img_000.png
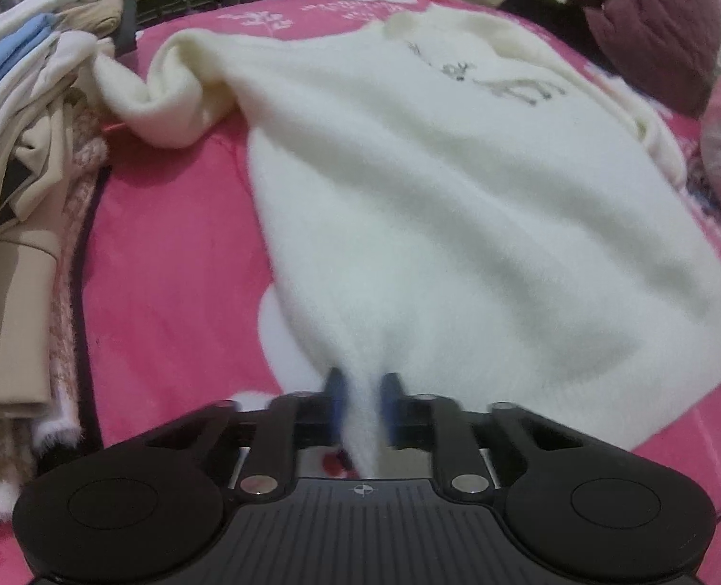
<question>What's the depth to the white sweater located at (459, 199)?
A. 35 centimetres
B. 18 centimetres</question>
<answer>B</answer>
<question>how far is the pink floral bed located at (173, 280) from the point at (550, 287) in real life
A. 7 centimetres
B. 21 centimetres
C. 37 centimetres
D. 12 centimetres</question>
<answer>B</answer>
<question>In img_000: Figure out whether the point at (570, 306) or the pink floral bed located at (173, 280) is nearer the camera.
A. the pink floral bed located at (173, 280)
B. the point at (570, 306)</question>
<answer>B</answer>
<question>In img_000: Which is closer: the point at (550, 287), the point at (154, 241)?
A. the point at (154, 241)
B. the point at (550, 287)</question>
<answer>B</answer>
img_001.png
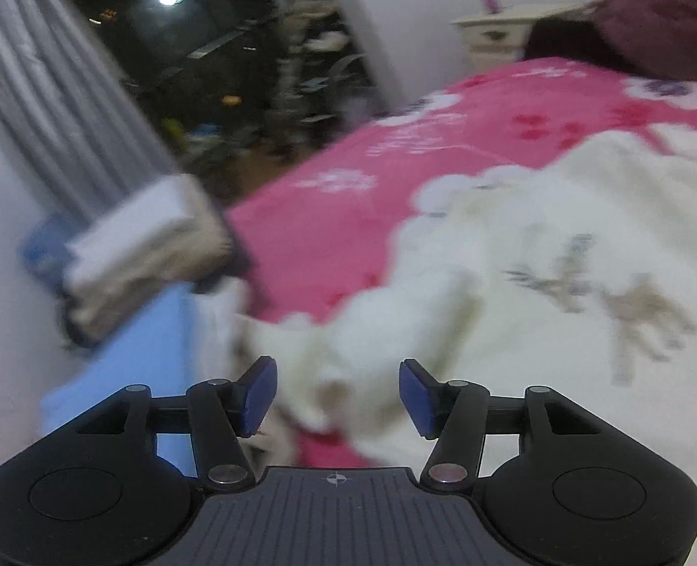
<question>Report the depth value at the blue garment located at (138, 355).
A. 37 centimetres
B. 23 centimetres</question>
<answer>B</answer>
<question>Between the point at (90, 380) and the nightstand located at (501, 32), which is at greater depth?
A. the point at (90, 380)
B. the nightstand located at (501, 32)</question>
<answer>B</answer>
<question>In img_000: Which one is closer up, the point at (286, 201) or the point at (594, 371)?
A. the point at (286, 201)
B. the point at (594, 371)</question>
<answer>B</answer>
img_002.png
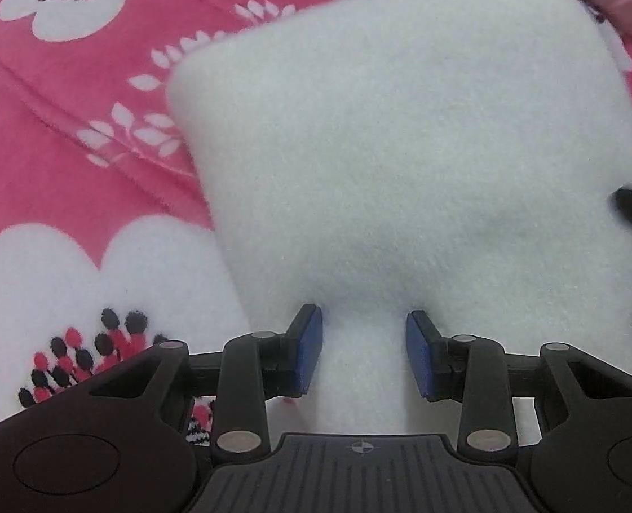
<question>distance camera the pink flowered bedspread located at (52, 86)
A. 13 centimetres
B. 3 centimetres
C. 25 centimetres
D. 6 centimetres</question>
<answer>C</answer>
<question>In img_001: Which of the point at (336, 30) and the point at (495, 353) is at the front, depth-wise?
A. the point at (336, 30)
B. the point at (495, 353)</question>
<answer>B</answer>
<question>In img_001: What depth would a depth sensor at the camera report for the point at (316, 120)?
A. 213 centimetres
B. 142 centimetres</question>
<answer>A</answer>
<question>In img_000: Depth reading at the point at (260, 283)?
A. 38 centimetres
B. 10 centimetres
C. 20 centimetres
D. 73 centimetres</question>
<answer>C</answer>
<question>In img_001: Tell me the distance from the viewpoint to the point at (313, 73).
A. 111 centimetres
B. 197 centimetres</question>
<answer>B</answer>
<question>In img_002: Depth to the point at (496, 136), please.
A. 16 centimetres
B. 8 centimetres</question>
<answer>A</answer>
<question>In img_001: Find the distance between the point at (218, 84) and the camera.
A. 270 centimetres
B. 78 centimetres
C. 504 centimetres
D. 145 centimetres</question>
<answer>A</answer>
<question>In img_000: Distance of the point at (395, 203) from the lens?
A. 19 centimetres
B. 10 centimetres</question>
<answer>A</answer>
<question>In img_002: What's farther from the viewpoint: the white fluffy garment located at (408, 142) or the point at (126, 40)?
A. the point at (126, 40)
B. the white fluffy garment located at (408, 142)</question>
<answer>A</answer>
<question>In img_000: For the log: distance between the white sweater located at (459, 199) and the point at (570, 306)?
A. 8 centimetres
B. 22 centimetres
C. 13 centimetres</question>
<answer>A</answer>
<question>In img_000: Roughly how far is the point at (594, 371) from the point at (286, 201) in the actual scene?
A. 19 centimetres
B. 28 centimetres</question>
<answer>A</answer>
